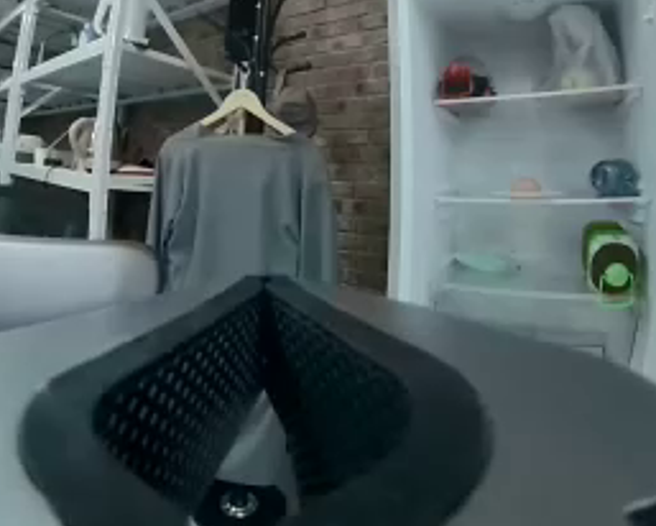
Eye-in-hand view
The nearer to the camera, of the point at x=70, y=215 and the point at x=151, y=82, is the point at x=70, y=215.
Seen from the camera, the point at x=499, y=14 lies at a depth of 71 centimetres.
The picture puts the point at x=539, y=16 at a depth of 69 centimetres.
Of the two, the point at x=287, y=159 and the point at x=174, y=118, the one nearest the camera is the point at x=287, y=159.
The distance from the camera to the point at x=468, y=123 is 98 centimetres.
A string stretched from the point at x=499, y=14 to the point at x=287, y=159 would measure 60 centimetres.
